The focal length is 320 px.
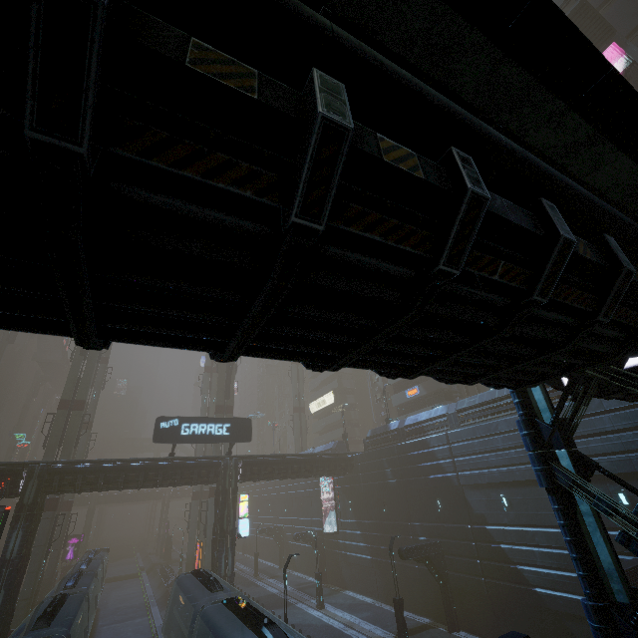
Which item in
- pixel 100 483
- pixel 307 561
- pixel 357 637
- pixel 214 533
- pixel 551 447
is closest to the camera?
pixel 551 447

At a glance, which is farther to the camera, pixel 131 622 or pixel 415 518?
pixel 131 622

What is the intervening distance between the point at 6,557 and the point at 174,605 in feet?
37.1

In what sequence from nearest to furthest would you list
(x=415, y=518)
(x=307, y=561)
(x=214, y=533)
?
1. (x=415, y=518)
2. (x=214, y=533)
3. (x=307, y=561)

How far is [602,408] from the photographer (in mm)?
16219

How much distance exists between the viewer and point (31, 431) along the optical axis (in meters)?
77.8

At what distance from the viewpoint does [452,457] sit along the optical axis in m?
23.5

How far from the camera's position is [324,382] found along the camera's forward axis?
67688 millimetres

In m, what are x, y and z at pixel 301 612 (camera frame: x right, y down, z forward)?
(-1.46, 24.59, 26.72)

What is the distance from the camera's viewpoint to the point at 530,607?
1777cm

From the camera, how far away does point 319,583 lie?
90.9ft

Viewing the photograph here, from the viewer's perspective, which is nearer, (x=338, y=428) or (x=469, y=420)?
(x=469, y=420)

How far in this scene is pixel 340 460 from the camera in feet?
108

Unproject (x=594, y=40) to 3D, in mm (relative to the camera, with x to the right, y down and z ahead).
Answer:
(25206, -25480, 29172)

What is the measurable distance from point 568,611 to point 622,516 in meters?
17.6

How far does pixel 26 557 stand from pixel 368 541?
26.5 meters

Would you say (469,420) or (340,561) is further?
(340,561)

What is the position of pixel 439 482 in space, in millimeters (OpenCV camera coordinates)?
(9067, 12378, 24078)

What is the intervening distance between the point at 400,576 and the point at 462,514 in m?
9.07

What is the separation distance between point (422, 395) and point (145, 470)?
1190 inches

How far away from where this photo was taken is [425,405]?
39.3 m

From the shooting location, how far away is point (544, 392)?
7.36m

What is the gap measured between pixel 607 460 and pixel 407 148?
20.5 meters
